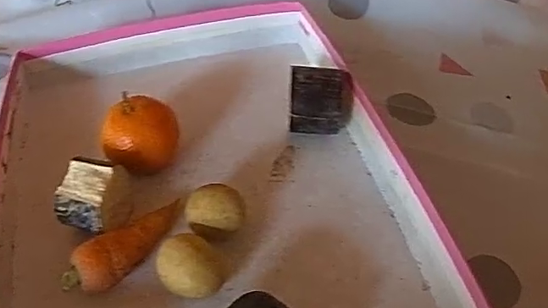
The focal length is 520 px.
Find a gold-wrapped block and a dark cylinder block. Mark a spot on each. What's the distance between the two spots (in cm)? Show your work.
Gold-wrapped block: at (92, 194), depth ≈ 21.3 cm
Dark cylinder block: at (322, 100), depth ≈ 25.5 cm
Offset in the image plane ≈ 11.1 cm
Depth offset = 25.5 − 21.3 = 4.2 cm
Straight-line distance = √(offset in the image plane² + depth offset²) = √(11.1² + 4.2²) = 11.9 cm
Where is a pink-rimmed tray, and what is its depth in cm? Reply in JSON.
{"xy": [404, 184], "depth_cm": 22.9}
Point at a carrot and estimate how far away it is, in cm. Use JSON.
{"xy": [115, 253], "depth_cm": 20.6}
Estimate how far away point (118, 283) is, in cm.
21.7
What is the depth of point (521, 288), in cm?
22.4
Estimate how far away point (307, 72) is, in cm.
25.9
